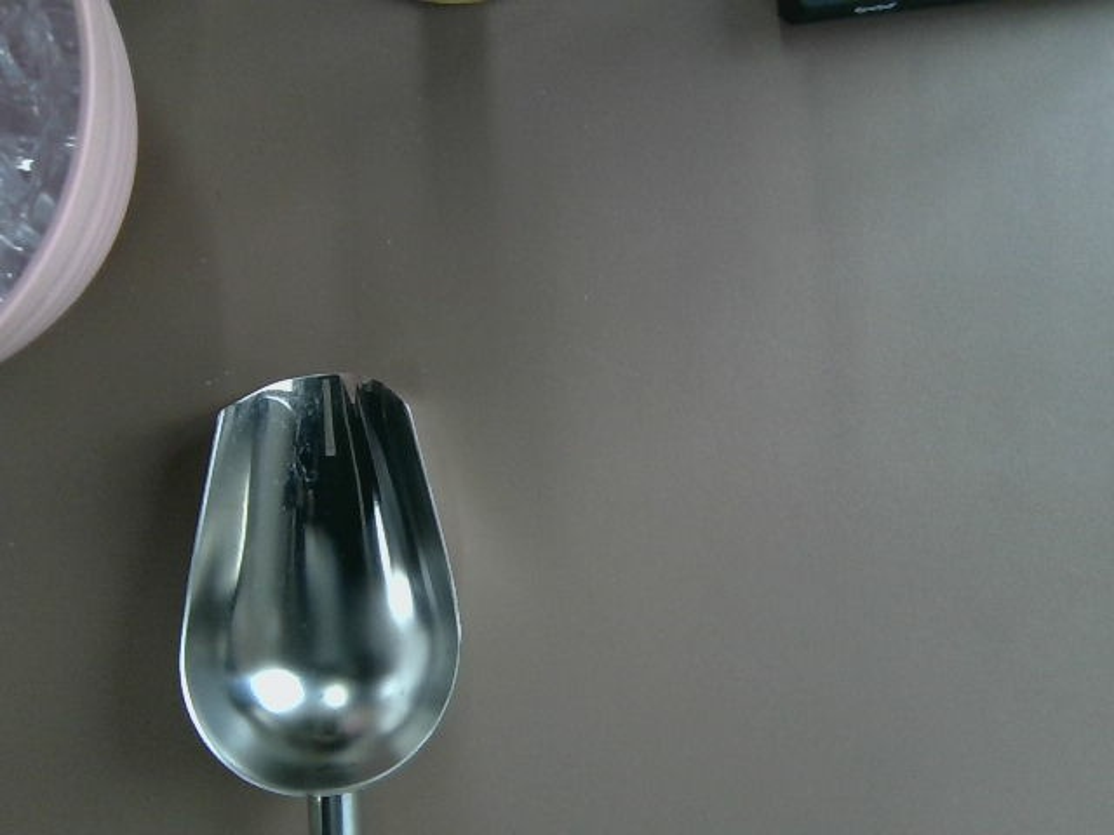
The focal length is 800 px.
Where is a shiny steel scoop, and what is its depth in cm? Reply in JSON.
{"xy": [322, 627], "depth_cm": 30.1}
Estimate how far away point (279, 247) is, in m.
0.312
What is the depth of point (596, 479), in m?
0.323
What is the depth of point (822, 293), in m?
0.324
